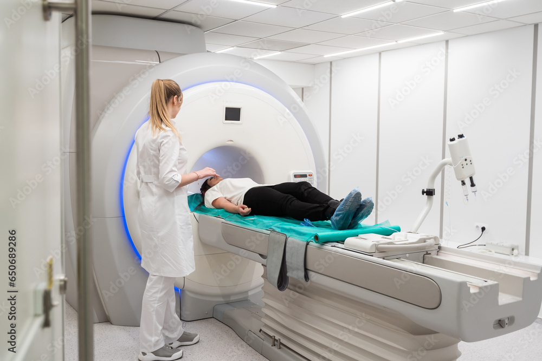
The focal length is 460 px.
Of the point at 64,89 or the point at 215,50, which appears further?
the point at 215,50

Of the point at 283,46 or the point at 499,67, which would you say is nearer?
the point at 499,67

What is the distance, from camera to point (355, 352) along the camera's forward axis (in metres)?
1.94

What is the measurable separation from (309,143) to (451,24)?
1.47m

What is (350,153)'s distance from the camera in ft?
17.2

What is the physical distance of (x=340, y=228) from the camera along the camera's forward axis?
211 centimetres

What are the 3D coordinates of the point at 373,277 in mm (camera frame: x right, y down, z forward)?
(367, 350, 1660)

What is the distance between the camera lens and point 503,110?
3674 mm

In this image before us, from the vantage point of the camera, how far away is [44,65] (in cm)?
74

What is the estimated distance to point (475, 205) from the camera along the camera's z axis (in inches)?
152

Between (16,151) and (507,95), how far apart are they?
3.81 metres

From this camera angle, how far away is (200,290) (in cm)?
287

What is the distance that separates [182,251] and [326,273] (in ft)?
2.62

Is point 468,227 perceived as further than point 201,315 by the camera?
Yes

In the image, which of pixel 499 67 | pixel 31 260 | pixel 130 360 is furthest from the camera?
pixel 499 67

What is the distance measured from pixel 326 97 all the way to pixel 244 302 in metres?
3.15

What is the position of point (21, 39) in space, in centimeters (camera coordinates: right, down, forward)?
(-33, -18, 61)

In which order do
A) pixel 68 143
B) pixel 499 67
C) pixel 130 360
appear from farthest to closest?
1. pixel 499 67
2. pixel 68 143
3. pixel 130 360

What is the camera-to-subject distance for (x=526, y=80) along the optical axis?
11.5 feet

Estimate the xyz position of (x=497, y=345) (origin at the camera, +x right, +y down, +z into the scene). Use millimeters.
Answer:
(1282, 934, 2615)

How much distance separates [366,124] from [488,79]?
147cm

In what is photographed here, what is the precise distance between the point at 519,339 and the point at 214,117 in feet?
7.37

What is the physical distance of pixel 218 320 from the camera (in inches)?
116
